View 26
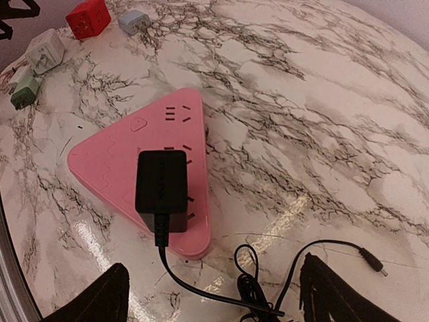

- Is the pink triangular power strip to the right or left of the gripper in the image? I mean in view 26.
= left
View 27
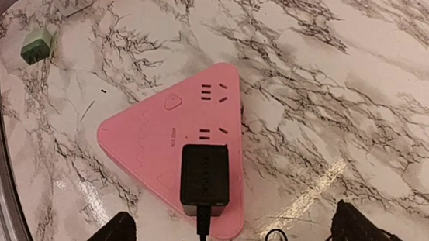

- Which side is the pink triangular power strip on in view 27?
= left
